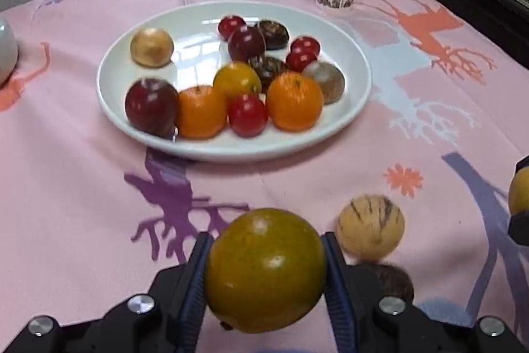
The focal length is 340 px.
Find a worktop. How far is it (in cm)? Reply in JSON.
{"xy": [43, 217], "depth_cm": 21.0}
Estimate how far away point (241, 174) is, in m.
0.250
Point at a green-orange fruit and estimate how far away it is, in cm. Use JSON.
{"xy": [265, 270], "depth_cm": 8.8}
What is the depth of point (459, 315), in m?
0.180
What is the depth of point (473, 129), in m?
0.296
